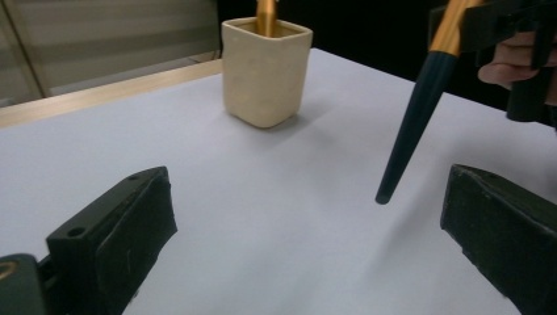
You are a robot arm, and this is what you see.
**In this image, is the cup narrower than 7 in?**
Yes.

**The cup is how far from the camera? Use inches. Digits only.**
11

